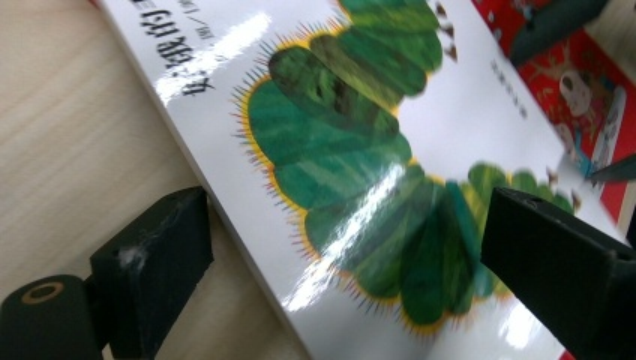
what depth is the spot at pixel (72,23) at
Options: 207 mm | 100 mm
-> 100 mm
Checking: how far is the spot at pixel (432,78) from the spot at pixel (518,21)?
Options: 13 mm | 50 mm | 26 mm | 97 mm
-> 97 mm
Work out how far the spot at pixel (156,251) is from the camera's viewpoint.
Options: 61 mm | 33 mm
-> 61 mm
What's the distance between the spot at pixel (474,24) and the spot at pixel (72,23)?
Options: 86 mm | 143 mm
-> 143 mm
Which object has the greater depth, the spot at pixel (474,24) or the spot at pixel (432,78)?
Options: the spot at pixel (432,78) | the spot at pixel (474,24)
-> the spot at pixel (474,24)
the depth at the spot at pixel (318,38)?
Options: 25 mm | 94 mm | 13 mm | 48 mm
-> 94 mm
